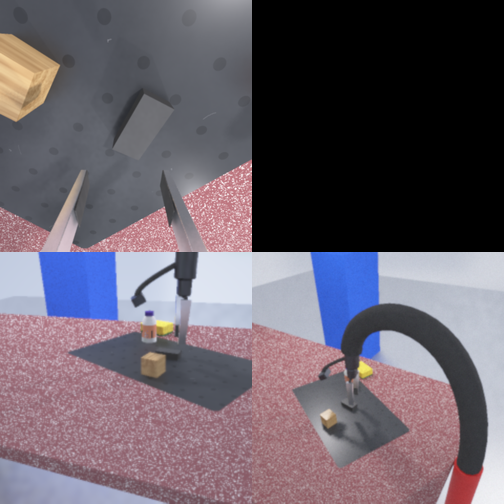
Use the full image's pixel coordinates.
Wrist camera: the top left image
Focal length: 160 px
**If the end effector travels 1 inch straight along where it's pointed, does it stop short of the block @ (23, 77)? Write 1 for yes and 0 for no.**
0

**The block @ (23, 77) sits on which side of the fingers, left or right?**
left

